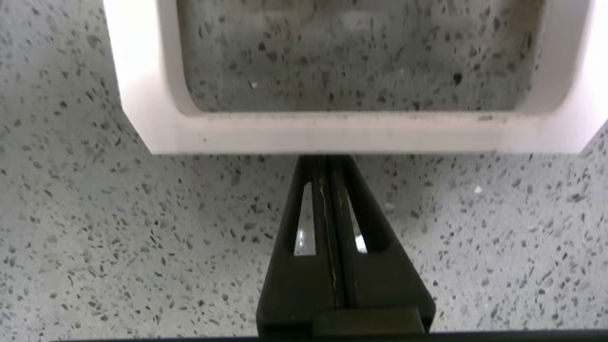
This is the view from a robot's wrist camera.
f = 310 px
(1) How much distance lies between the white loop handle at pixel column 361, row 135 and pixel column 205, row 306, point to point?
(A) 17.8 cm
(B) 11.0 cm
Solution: B
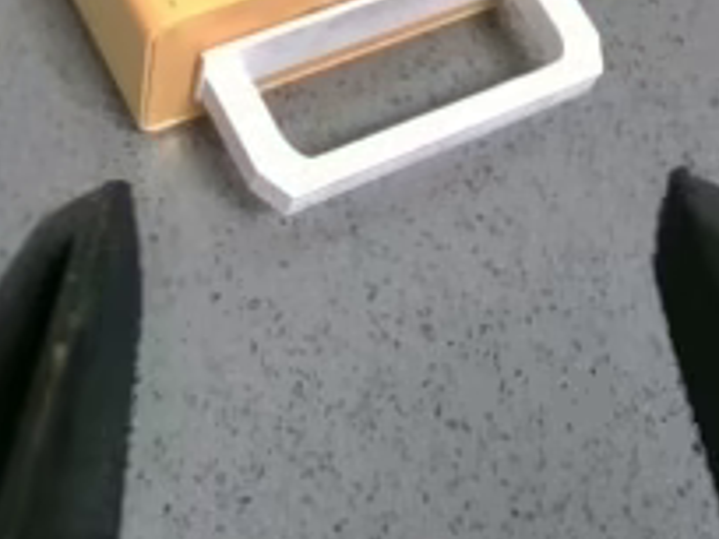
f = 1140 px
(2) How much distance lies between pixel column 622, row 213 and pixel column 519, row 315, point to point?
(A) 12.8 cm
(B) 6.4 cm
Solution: B
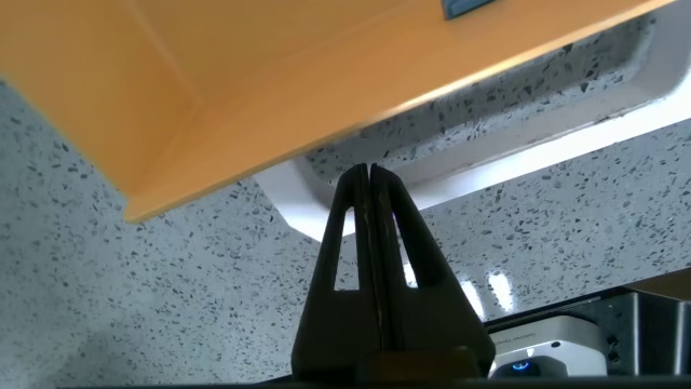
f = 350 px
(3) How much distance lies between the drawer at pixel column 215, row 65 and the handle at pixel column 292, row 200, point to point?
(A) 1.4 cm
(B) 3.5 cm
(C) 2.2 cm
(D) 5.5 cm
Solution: D
